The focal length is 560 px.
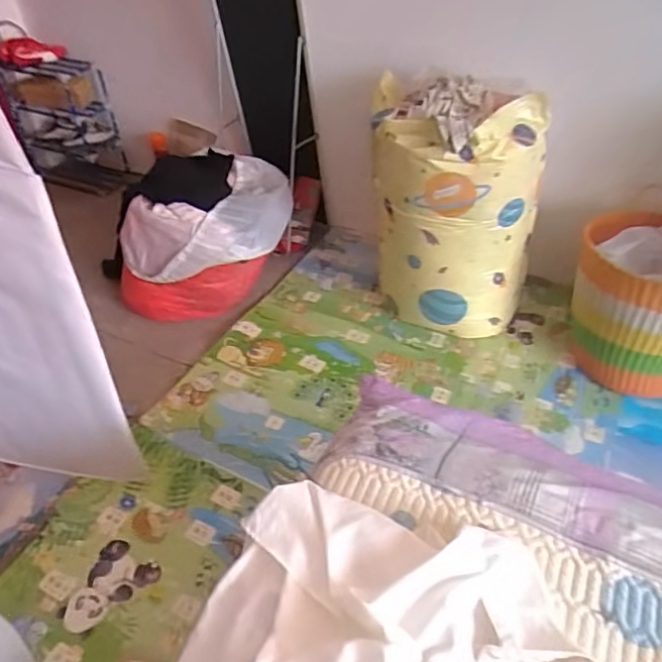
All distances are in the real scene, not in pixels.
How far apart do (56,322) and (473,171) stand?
0.971m

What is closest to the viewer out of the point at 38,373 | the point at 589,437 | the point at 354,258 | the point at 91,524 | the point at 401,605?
the point at 401,605

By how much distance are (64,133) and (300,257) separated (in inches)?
49.54

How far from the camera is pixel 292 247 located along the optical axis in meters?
2.116

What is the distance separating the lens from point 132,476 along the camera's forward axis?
4.213 feet

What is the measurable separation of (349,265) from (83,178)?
136.3 centimetres

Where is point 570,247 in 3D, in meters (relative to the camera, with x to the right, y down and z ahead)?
(0.829, -0.288, 1.943)

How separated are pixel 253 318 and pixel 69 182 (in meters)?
1.285

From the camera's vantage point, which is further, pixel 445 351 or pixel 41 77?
pixel 41 77

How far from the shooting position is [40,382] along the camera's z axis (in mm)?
1128

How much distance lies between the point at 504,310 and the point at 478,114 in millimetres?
582

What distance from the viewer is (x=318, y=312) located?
1858 mm

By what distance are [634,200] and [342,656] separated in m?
1.465

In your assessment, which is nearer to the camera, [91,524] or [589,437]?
[91,524]

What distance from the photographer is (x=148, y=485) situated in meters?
1.391

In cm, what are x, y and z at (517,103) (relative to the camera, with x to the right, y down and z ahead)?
(43.9, -53.7, 132.5)

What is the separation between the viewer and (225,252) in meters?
1.625

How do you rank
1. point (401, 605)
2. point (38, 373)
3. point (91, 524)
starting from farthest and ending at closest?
1. point (91, 524)
2. point (38, 373)
3. point (401, 605)

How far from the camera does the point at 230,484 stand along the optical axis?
4.602ft

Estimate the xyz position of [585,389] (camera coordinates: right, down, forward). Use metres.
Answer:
(0.725, 0.165, 1.598)

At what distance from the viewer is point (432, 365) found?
1.669m

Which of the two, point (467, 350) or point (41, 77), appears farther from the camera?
point (41, 77)

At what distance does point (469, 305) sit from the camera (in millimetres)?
1632
